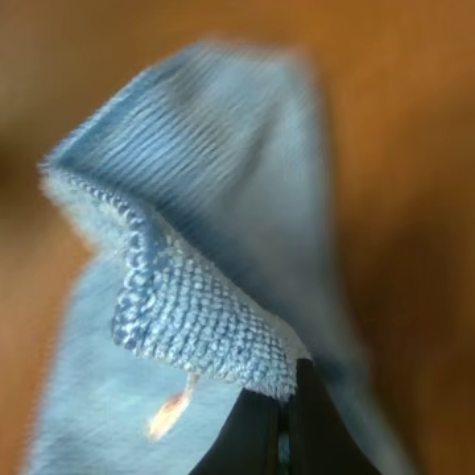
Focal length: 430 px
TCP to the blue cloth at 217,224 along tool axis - 87 millimetres
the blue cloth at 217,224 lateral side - left
